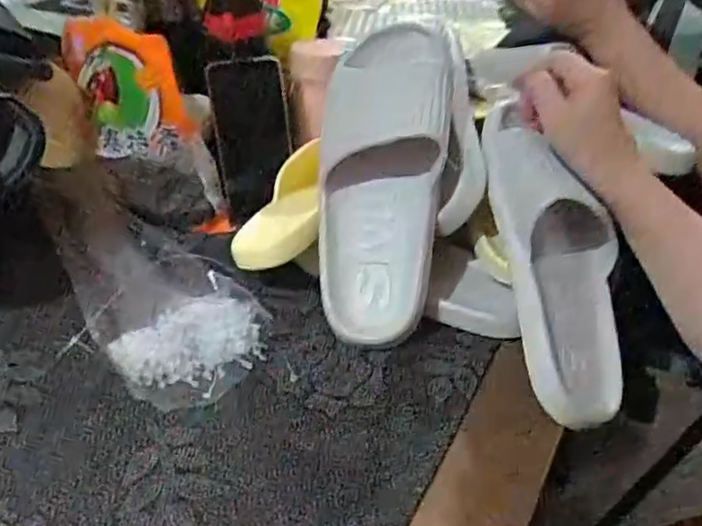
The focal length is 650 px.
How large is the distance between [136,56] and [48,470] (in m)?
0.371

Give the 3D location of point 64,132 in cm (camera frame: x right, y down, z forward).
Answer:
(-29.4, -13.4, 66.4)

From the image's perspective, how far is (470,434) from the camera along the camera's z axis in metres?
0.477

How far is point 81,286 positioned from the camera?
0.546 meters

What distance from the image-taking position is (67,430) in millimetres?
472

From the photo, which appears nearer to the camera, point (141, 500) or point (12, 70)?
point (141, 500)

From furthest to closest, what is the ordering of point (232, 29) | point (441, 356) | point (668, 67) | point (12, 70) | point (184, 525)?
point (668, 67) → point (232, 29) → point (12, 70) → point (441, 356) → point (184, 525)

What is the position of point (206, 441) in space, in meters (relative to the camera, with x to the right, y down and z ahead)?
(-0.105, 0.130, 0.470)

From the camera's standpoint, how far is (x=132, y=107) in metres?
0.626

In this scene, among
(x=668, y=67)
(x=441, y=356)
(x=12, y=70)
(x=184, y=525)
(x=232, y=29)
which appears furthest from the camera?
(x=668, y=67)

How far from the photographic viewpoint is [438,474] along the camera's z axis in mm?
452

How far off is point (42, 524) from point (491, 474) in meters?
0.298

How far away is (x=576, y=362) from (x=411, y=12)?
2.317ft

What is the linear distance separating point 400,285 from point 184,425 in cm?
20.6

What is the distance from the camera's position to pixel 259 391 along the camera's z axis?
1.651 feet

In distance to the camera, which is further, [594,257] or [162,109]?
[162,109]

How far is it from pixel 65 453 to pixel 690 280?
54.9 centimetres

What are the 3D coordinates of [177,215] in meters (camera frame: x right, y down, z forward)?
(-0.186, -0.051, 0.694)

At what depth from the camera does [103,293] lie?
0.551 m

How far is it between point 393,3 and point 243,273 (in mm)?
628

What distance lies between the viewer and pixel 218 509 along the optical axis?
42.7 centimetres

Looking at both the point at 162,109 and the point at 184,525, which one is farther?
the point at 162,109

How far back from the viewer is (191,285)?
570 mm
